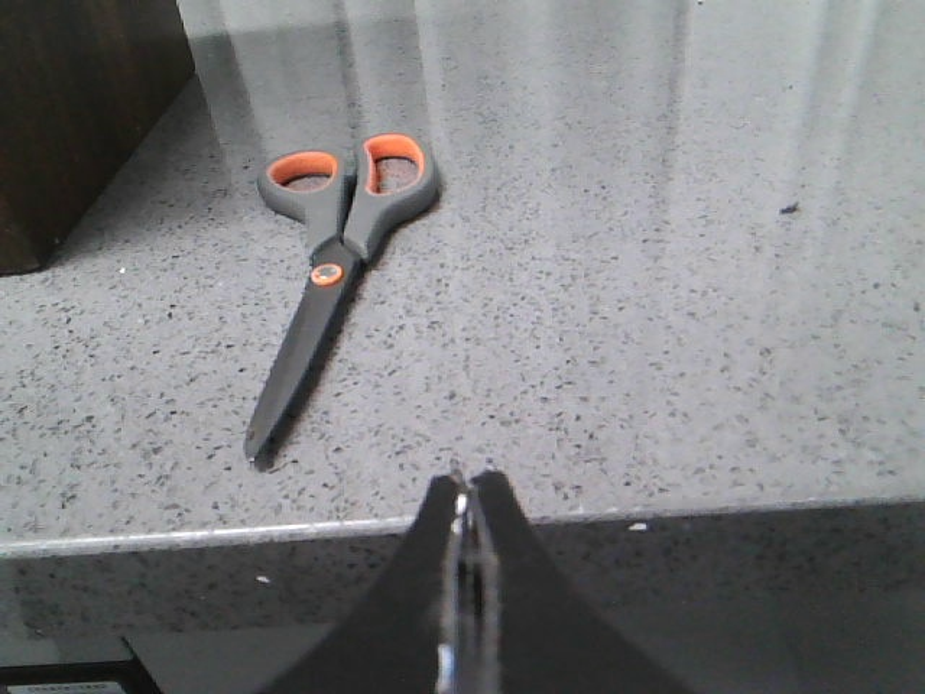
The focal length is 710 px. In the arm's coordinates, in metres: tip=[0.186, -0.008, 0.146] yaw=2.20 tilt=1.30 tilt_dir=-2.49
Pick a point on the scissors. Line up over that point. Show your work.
Scissors: pixel (341, 246)
Spot straight below the gripper: (494, 662)
Offset right in the picture ≈ -0.048 m
Offset up in the picture ≈ 0.155 m
Picture right, in the arm's axes = (cos(yaw), sin(yaw)) = (cos(2.20), sin(2.20)) = (-0.589, 0.808)
Picture up, in the arm's axes = (-sin(yaw), cos(yaw)) = (-0.808, -0.589)
Move = offset right × picture right + offset up × picture up = -0.048 × (-0.589, 0.808) + 0.155 × (-0.808, -0.589) = (-0.097, -0.130) m
New position = tip + move = (0.186, -0.008) + (-0.097, -0.130) = (0.089, -0.138) m
Distance to move = √((-0.097)² + (-0.130)²) = 0.162 m
Lined up to begin with (within 0.02 m)? 0.162 ≥ 0.02, so no
